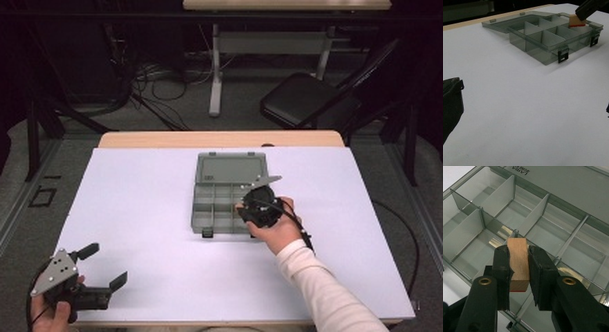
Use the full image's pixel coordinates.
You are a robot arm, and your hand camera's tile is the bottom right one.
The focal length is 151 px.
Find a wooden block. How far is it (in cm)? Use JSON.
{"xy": [517, 259], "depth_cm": 9.0}
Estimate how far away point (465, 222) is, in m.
0.155
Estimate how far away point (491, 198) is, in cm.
17.1
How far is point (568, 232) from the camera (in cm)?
19.4
